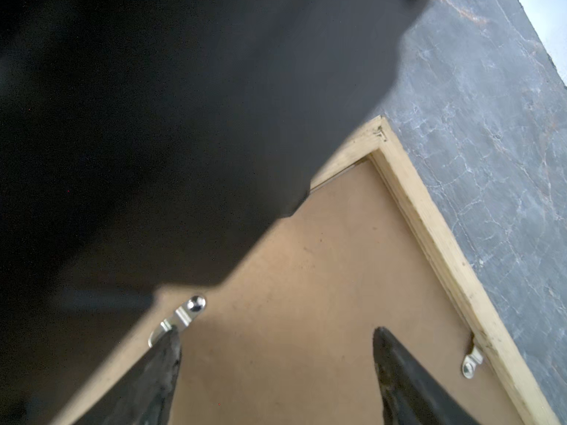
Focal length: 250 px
the point at (478, 401) to the clip @ (188, 311) dist: 16.0cm
range to the point at (279, 242): 12.4cm
lens-to-clip @ (188, 311) distance: 10.9cm
measured depth of the point at (127, 390): 7.0cm
the point at (531, 188) distance from lens: 20.0cm
the point at (150, 407) → the point at (434, 33) length: 27.5cm
closest to lens, the point at (561, 18) or the point at (478, 401): the point at (478, 401)
